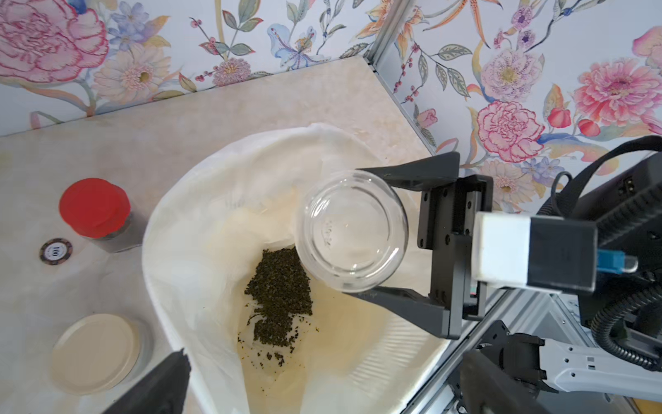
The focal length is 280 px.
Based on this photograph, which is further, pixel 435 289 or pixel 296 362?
pixel 296 362

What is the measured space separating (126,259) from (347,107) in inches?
23.09

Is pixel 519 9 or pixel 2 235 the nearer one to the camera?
pixel 2 235

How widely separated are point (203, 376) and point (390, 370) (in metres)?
0.166

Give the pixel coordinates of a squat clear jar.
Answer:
[352,231]

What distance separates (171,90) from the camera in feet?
1.906

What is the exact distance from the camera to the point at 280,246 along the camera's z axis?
19.74 inches

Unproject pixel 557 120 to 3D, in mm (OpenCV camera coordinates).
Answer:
(478, -171, 599)

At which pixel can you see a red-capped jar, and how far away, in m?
[97, 210], 0.349 m

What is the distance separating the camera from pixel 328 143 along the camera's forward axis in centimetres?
30.9

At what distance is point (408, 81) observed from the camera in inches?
33.23

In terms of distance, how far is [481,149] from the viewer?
751 millimetres

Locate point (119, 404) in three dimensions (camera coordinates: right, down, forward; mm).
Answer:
(-53, 46, 68)

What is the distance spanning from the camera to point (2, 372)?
35.9 centimetres

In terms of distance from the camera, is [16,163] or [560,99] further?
[560,99]

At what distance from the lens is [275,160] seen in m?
0.297

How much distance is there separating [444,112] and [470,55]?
0.475 feet

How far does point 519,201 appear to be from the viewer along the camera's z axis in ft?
2.367

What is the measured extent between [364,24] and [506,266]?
0.793m
